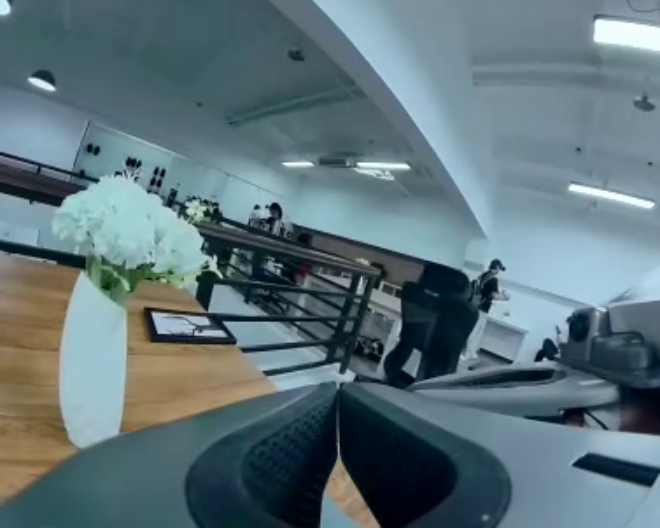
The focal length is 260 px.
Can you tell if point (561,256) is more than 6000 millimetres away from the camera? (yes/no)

no

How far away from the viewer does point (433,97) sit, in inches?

~78.3 inches

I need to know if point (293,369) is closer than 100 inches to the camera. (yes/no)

yes

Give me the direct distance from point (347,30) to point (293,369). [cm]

~206.3 centimetres

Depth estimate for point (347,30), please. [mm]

~1157 millimetres

